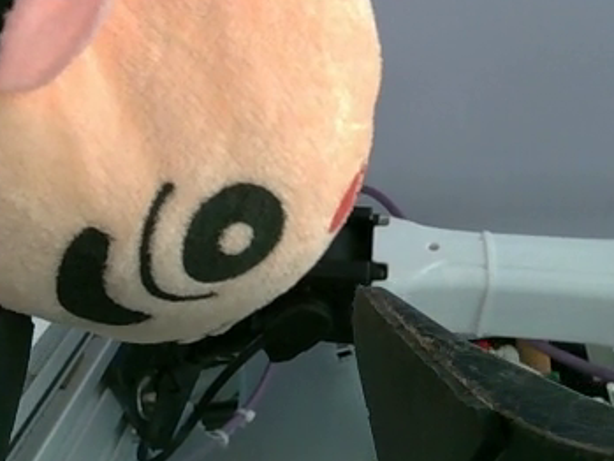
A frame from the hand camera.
From the camera's point of view, how much farther is the spot at pixel (456, 222) than the spot at pixel (551, 328)?
[a] 34.8 cm [b] 67.3 cm [c] 130.4 cm
Answer: [a]
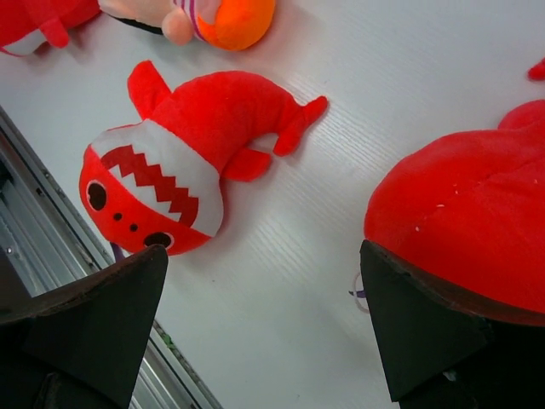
From the camera's point of view, how much farther is the spot at pixel (63, 54) than the spot at pixel (348, 294)?
[a] 16.3 cm [b] 29.8 cm
Answer: [a]
